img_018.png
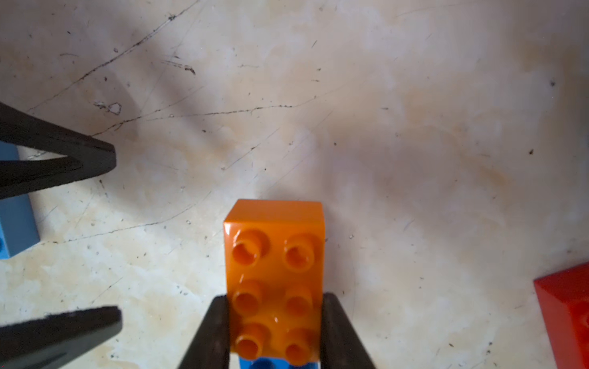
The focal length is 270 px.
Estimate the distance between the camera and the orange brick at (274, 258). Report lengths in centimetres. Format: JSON {"estimate_cm": 8.5}
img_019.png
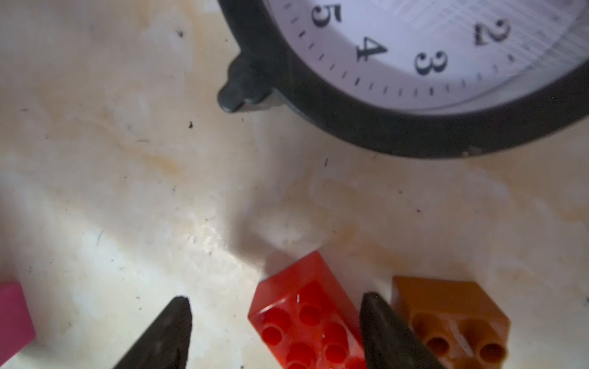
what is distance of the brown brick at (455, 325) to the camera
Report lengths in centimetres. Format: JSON {"estimate_cm": 9.8}
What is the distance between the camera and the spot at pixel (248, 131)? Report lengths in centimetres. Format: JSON {"estimate_cm": 10.6}
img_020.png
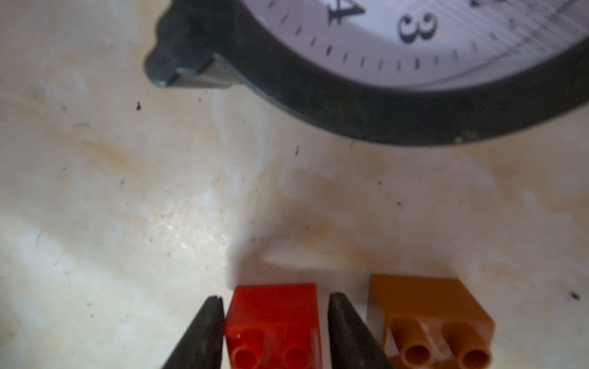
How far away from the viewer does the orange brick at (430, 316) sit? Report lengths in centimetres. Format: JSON {"estimate_cm": 8.8}
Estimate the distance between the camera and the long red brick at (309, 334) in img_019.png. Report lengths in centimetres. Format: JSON {"estimate_cm": 10.4}
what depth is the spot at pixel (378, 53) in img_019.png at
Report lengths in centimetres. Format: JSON {"estimate_cm": 7.2}
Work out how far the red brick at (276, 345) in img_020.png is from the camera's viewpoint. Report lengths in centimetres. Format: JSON {"estimate_cm": 9.0}
